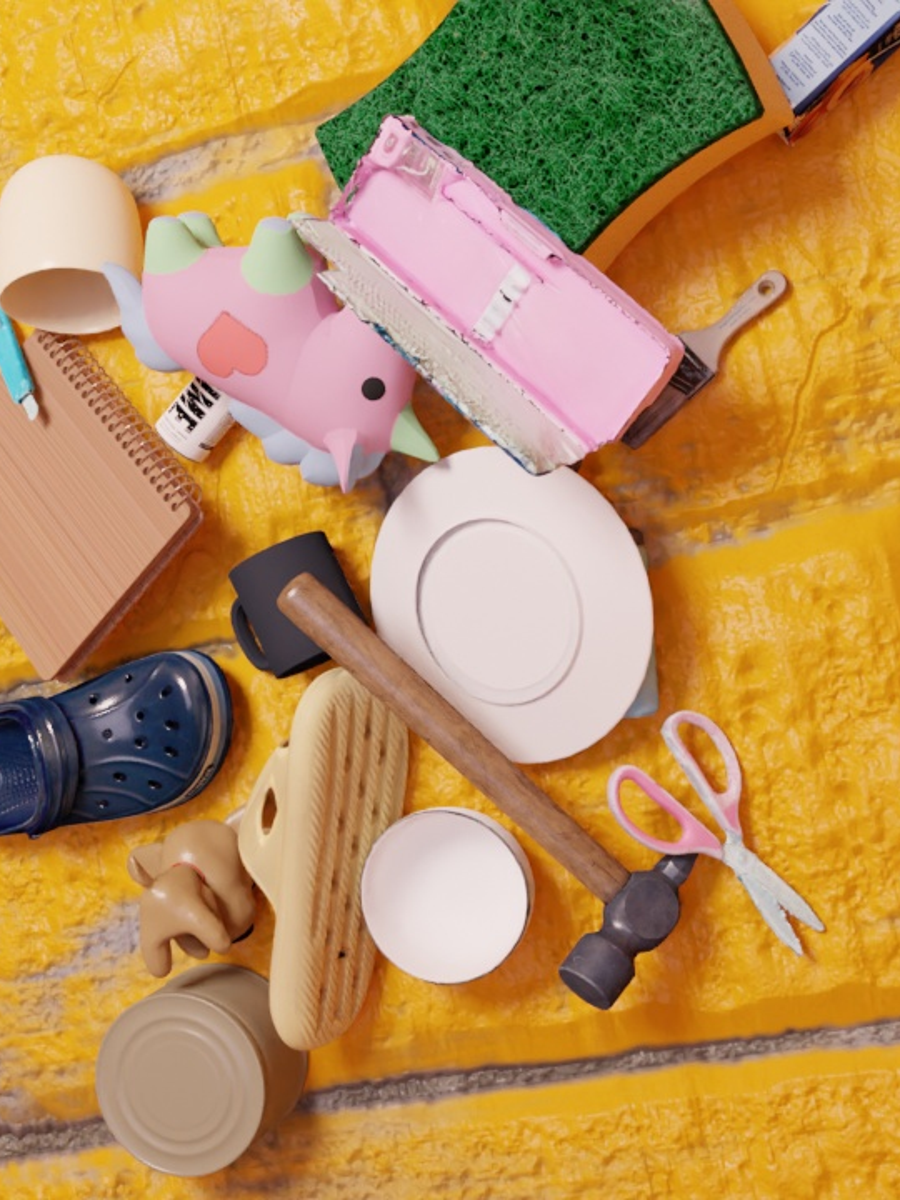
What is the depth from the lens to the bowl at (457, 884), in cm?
100.6
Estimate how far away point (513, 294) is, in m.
0.836
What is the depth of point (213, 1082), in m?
1.014
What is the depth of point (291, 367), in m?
0.915
